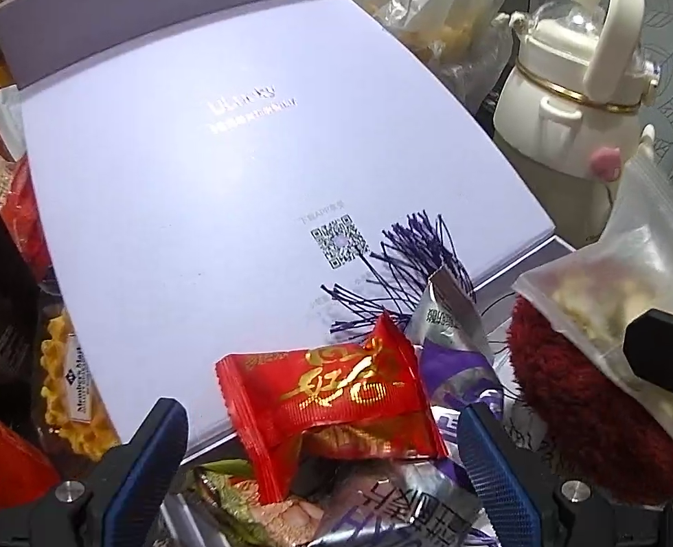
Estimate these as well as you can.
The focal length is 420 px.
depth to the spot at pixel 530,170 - 0.22 m
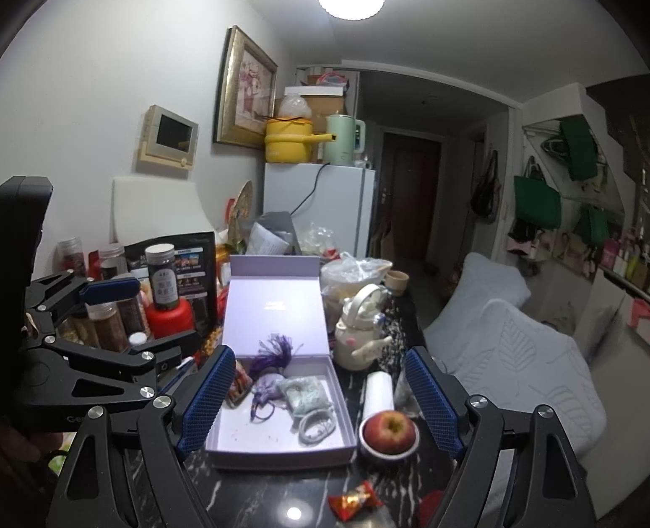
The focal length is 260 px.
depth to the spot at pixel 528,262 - 1.58 m
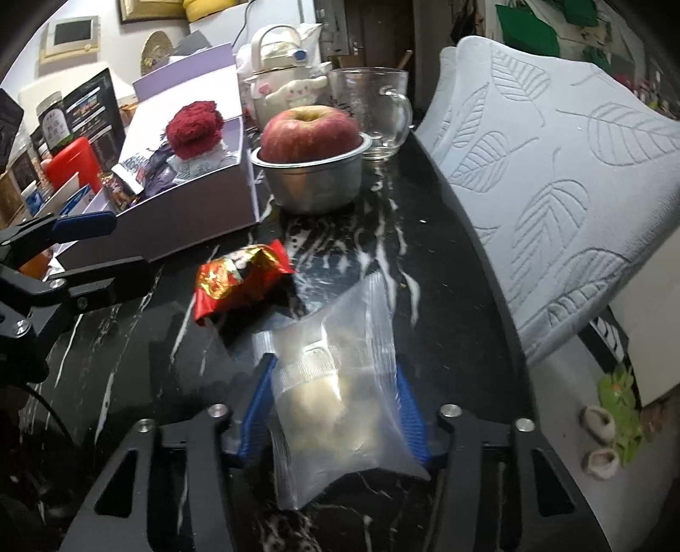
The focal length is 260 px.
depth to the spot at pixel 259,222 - 0.21 m
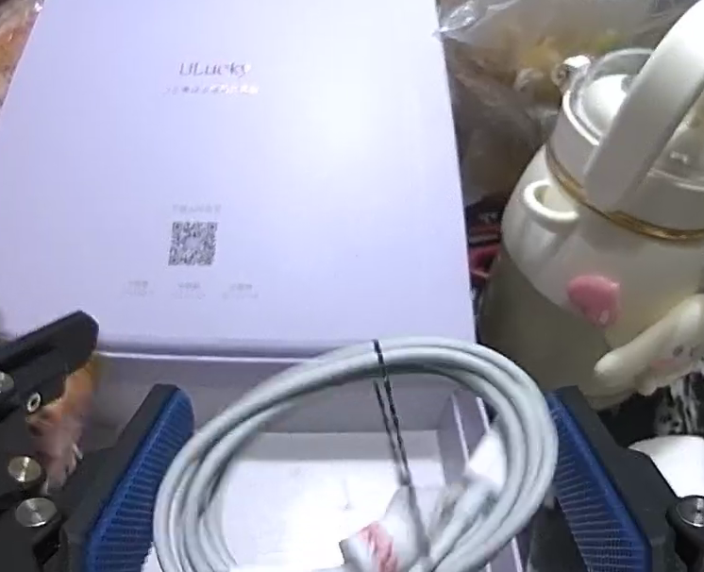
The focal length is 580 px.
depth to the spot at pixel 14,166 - 0.23 m
